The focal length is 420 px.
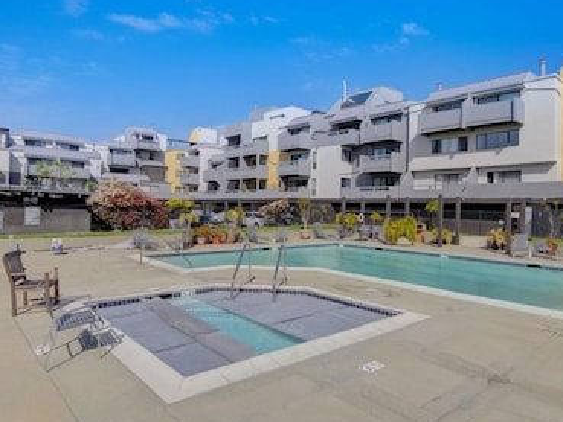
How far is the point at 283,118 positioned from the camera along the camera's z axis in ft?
189

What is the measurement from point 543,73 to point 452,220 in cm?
1424

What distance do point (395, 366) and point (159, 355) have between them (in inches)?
139

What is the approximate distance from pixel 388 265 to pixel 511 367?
473 inches

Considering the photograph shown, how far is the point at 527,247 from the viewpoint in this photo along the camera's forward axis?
18690mm

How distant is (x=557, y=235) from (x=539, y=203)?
2.78 m

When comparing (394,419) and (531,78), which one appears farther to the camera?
(531,78)

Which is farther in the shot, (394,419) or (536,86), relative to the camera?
(536,86)

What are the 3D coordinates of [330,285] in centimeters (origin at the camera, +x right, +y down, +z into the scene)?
(138, 205, 1145)

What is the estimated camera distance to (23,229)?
79.0ft

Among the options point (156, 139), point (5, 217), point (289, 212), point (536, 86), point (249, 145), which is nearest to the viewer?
point (5, 217)

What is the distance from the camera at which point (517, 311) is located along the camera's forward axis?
8292mm

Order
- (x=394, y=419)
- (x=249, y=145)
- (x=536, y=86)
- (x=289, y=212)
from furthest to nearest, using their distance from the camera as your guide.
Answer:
(x=249, y=145)
(x=289, y=212)
(x=536, y=86)
(x=394, y=419)

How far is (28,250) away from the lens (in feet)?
61.3

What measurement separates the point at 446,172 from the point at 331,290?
94.4 feet

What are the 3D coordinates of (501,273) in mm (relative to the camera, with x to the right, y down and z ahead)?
(8442, 2390, 15571)

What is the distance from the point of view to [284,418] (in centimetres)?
409

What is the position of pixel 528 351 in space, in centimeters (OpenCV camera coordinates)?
(367, 208, 602)

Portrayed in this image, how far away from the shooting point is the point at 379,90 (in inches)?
1884

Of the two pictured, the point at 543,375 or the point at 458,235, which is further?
the point at 458,235

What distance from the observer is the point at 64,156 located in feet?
203

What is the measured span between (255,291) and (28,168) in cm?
6033

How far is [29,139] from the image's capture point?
64.0m
